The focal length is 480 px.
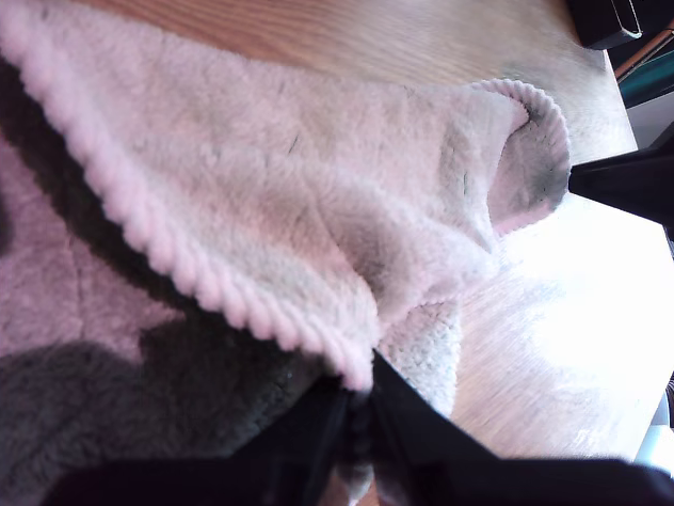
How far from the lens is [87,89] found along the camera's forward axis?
0.402 feet

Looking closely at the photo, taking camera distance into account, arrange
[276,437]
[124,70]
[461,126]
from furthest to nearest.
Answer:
[461,126]
[124,70]
[276,437]

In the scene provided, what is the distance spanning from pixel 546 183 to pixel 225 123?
19.4 cm

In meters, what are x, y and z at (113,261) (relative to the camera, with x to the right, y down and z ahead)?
(-0.056, 0.002, 0.122)

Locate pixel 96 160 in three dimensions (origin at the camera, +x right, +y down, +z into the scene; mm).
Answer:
(-57, -22, 116)

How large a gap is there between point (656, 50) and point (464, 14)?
0.78 meters

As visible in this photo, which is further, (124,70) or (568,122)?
(568,122)

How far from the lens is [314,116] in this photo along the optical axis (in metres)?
0.18

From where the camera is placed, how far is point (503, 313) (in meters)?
0.27

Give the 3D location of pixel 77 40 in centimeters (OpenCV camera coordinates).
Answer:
(-6.6, -5.4, 12.5)

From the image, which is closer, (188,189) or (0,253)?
(0,253)

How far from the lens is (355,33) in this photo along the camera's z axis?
23.7 centimetres

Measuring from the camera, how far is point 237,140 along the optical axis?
0.493 ft

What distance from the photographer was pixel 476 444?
0.271ft

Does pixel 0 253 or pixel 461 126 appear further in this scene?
pixel 461 126

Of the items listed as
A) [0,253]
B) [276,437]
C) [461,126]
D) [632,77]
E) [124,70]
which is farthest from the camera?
[632,77]

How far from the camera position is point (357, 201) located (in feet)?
0.54

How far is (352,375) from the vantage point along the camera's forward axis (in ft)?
0.35

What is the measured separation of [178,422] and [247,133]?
87 millimetres

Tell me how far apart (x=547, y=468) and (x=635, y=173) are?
244 mm

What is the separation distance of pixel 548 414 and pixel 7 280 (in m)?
0.28

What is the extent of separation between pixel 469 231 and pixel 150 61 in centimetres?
14.1

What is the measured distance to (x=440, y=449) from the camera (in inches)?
3.15
